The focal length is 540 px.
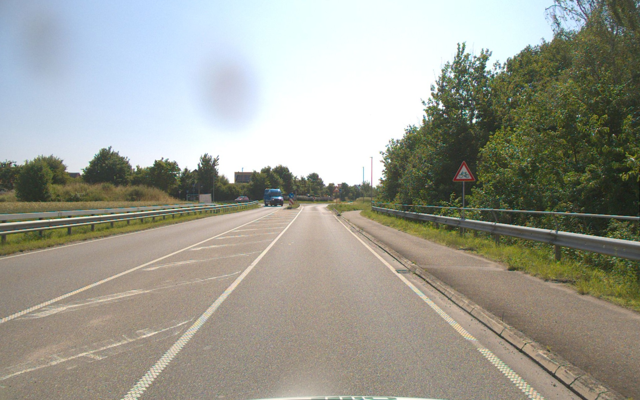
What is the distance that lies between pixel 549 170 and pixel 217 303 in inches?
498

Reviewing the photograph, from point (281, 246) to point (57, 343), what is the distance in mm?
11736

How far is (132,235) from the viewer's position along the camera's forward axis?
68.0 feet

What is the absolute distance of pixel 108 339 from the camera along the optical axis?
5748 mm

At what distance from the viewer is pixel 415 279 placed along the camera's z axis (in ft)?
34.1

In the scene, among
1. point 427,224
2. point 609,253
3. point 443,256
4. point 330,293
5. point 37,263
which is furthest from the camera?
point 427,224

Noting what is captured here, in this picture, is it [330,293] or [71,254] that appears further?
[71,254]

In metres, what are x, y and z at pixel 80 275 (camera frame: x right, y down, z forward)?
(-4.71, 1.44, 10.38)

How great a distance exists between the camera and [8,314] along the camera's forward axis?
271 inches

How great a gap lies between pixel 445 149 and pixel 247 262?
18962mm

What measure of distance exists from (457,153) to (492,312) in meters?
24.3

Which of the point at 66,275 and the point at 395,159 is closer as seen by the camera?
the point at 66,275

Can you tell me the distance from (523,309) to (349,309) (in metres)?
2.33

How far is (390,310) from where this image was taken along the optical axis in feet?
24.7

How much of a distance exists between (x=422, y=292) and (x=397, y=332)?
2909 millimetres

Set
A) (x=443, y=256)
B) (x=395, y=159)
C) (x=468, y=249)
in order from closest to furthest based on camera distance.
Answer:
1. (x=443, y=256)
2. (x=468, y=249)
3. (x=395, y=159)

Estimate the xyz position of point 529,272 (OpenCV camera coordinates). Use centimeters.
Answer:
(412, 146, 1089)

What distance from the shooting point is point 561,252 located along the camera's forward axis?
39.1 feet

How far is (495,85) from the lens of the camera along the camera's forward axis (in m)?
32.9

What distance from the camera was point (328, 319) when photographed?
6.97 m

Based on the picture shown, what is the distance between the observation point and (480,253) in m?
14.4

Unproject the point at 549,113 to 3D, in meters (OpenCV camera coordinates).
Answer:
(7.61, -2.69, 18.23)

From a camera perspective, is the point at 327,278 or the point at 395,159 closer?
the point at 327,278
